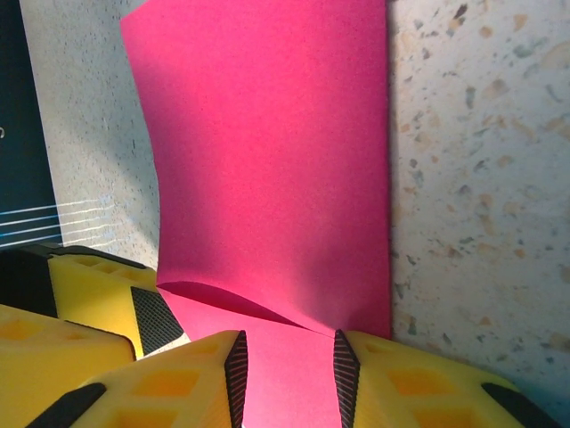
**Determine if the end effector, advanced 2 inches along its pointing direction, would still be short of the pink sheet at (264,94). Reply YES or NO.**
NO.

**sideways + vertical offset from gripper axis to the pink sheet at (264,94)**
0.3 inches to the left and 2.4 inches up.

